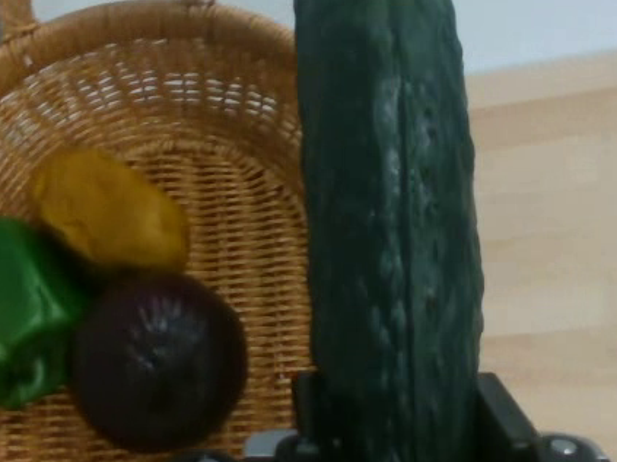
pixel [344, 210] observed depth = 0.155 m.
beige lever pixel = Can't see any beige lever.
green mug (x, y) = Not visible.
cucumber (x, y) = [391, 232]
